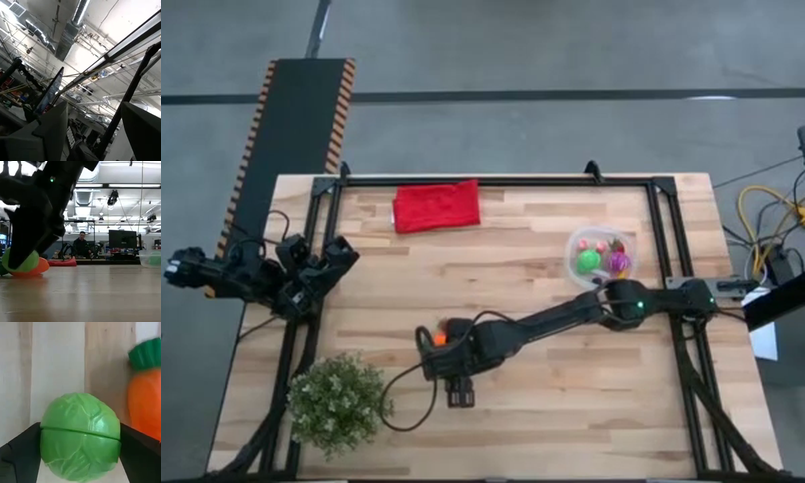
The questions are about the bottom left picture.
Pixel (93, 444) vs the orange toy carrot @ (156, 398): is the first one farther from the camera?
no
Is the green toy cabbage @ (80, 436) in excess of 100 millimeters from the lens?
no
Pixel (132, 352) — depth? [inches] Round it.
5 inches, roughly.
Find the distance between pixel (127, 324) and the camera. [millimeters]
I'd estimate 137 millimeters.
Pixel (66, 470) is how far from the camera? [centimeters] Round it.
Somewhere near 8 centimeters.
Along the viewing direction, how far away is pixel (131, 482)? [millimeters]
87 millimeters.
